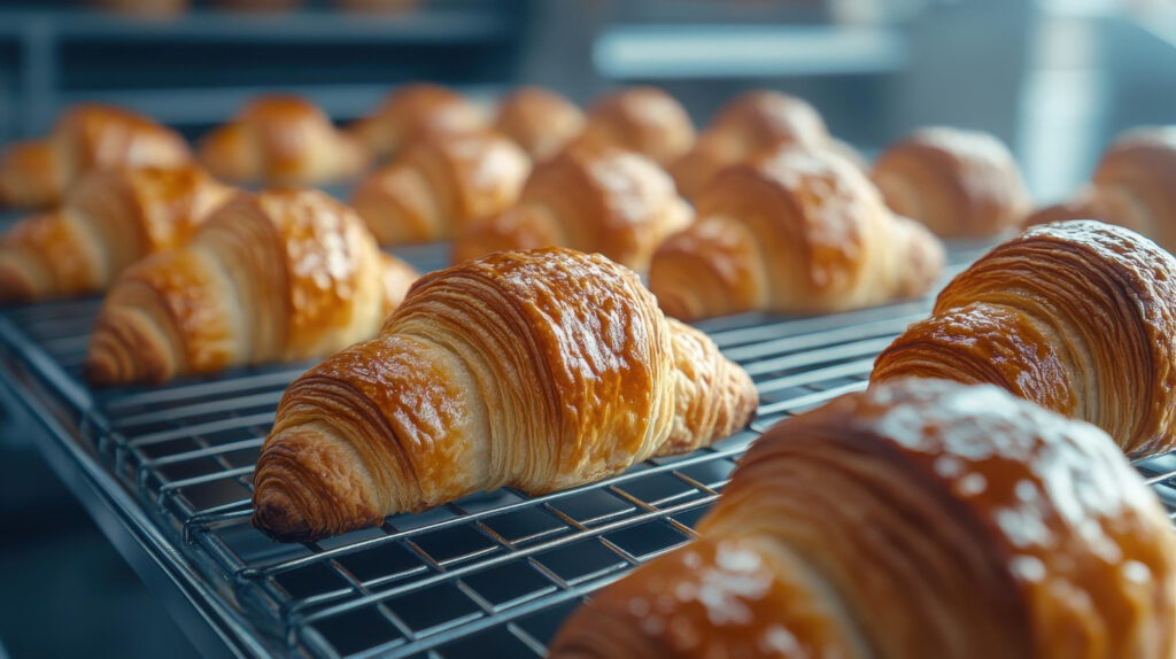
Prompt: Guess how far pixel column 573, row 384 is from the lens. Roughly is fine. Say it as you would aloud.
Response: forty-two centimetres

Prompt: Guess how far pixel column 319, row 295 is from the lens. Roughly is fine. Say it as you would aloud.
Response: fifty-five centimetres

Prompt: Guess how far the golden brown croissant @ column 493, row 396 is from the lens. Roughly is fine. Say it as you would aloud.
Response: forty-three centimetres

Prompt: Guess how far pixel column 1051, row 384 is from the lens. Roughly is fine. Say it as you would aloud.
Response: forty-three centimetres

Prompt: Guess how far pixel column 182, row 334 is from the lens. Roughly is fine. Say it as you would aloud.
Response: fifty-four centimetres

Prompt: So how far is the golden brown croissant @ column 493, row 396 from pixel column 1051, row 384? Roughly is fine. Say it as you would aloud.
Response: fourteen centimetres

